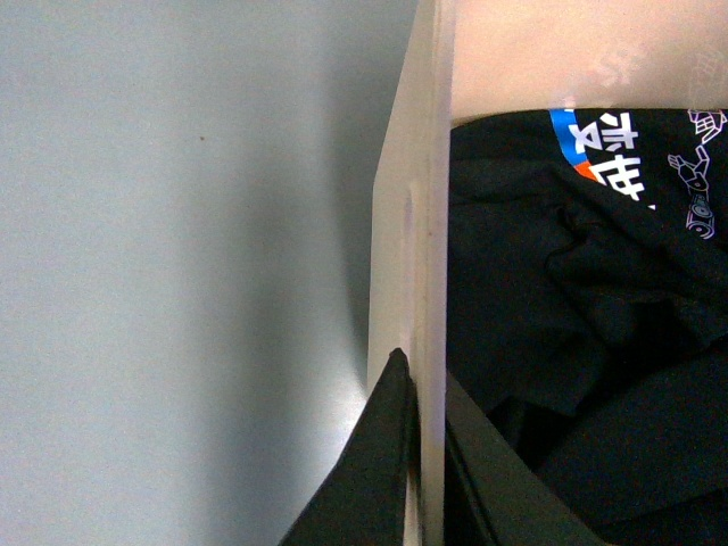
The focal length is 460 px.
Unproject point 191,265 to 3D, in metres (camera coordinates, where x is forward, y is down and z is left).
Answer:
(0.349, -0.011, 0.132)

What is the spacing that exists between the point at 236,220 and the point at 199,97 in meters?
0.104

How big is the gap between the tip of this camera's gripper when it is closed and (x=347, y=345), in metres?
0.250

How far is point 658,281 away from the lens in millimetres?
259

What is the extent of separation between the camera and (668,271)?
0.853ft

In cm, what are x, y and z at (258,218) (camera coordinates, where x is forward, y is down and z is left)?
(35.5, -4.7, 8.2)

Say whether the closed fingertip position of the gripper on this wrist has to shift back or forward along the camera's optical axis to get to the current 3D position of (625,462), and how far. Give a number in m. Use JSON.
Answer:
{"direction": "forward", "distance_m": 0.121}

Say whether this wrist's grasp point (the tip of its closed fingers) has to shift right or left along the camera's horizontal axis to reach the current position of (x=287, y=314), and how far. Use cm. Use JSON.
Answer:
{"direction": "left", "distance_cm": 6.9}

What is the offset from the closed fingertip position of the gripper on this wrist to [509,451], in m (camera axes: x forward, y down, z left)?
(-0.033, 0.008, -0.012)

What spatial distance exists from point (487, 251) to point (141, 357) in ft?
0.853

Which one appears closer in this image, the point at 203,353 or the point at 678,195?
the point at 678,195

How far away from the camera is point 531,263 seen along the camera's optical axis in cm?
26.5

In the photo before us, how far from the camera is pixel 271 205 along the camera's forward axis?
35.6cm

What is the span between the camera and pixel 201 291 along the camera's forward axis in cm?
34.7

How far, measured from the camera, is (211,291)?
348mm

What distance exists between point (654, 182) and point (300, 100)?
0.844 ft

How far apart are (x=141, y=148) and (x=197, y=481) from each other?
259mm

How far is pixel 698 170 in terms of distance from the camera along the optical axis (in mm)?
260

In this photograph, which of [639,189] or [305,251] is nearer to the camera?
[639,189]

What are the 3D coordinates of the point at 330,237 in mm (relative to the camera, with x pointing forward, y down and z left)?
(355, -33, 26)

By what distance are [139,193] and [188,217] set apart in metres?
0.042

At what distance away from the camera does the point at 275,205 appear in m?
0.356

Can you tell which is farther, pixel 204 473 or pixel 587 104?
pixel 204 473

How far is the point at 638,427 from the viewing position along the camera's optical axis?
0.227m

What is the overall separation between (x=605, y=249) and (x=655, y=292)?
36 millimetres
